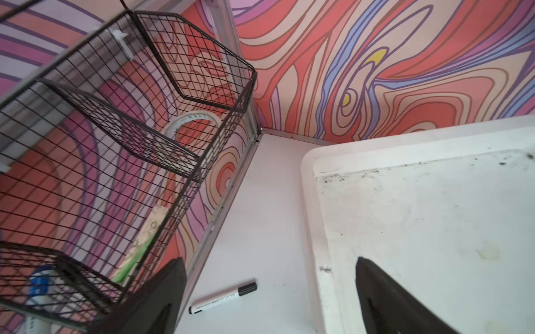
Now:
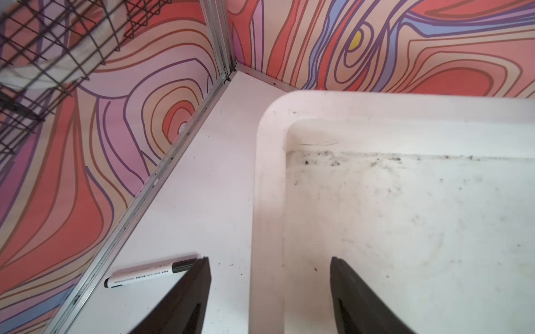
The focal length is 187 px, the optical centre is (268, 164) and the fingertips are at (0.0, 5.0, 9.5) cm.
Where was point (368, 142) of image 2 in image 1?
[358, 165]
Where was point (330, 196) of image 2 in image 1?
[342, 197]
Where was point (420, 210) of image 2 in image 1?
[394, 196]
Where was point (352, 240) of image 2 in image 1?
[359, 217]
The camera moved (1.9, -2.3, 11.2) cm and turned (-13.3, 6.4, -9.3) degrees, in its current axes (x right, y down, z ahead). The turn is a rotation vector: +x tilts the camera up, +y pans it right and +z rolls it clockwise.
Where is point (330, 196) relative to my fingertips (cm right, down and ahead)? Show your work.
Match in image 1: (342, 197)
Lens distortion: small
Corrected for the turn = (342, 197) rotated by (13.3, -6.4, 9.3) degrees = (315, 162)
Parallax in y = 162 - 196 = -34 px
Pixels from centre = 162 - 164 = -2 px
Depth = (focal length · move down - pixels from centre · move ahead) / parallax = (187 · (-2.3) - (-2) · 11.2) / (-34) = (-430.1 - (-22.4)) / (-34) = -407.7 / (-34) = 12.0 cm
Right of the camera = (x - centre x) · depth / focal length = (330 - 268) · 12.0 / 187 = 4.0 cm
Down from the camera = (y - centre y) · depth / focal length = (196 - 164) · 12.0 / 187 = 2.1 cm
Offset = (right, down, depth) - fingertips = (4.0, 2.1, 12.0) - (0.0, 5.0, 9.5) = (4.0, -2.9, 2.5) cm
Between the fingers? no
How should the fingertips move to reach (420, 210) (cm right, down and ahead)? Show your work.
Match in image 1: (394, 196)
Lens distortion: small
Corrected for the turn = (394, 196) rotated by (13.3, -6.4, 9.3) degrees = (361, 168)
Parallax in x = 361 - 420 = -59 px
Pixels from centre = 361 - 268 = 93 px
Depth = (focal length · move right - pixels from centre · move ahead) / parallax = (187 · 1.9 - 93 · 11.2) / (-59) = (355.3 - 1041.6) / (-59) = -686.3 / (-59) = 11.6 cm
Right of the camera ≈ 9.4 cm
Down from the camera ≈ 2.7 cm
Offset = (right, down, depth) - fingertips = (9.4, 2.7, 11.6) - (0.0, 5.0, 9.5) = (9.4, -2.3, 2.1) cm
Between the fingers? no
